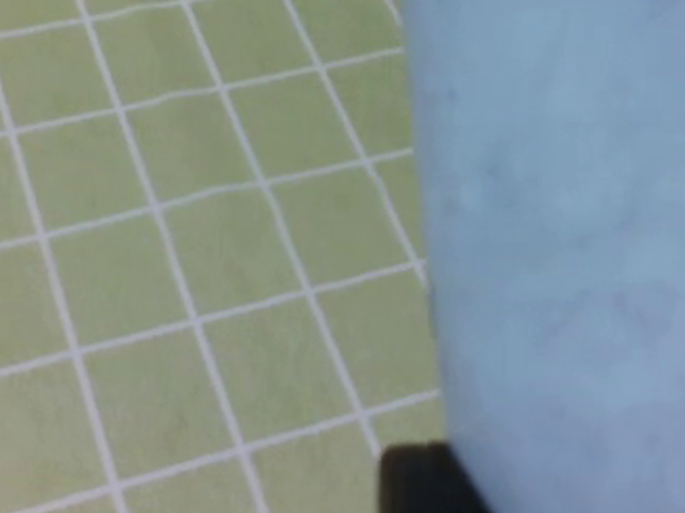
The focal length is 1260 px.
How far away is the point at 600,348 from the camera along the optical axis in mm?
95

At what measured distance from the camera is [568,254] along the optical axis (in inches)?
3.75

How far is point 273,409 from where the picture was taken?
0.41 meters

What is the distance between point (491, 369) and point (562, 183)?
0.02 meters

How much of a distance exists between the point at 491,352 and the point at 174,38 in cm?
40.8

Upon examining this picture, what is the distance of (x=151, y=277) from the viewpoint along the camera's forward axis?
42.9 centimetres

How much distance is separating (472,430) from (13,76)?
0.40m

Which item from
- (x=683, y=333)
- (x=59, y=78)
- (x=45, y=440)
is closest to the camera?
(x=683, y=333)

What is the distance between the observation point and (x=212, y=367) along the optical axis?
413 millimetres

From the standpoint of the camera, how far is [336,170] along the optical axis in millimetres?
466

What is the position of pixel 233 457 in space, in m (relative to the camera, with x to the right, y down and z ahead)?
(-0.034, 0.063, 0.396)

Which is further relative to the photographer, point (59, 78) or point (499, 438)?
point (59, 78)

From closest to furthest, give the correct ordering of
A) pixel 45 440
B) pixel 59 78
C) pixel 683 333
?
pixel 683 333 → pixel 45 440 → pixel 59 78

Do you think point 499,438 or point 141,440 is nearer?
point 499,438

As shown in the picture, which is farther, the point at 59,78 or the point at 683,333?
the point at 59,78

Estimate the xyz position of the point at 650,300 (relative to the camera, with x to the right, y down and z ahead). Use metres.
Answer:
(0.022, 0.003, 0.092)

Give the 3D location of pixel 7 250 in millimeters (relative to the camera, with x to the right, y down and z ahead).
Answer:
(-114, -2, 428)

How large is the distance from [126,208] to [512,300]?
356mm

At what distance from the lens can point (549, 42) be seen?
93 mm

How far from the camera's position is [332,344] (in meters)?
0.42

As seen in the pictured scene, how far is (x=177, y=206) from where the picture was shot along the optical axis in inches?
17.60

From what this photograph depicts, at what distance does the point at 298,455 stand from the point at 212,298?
63 millimetres

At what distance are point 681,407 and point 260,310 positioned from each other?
34.0cm
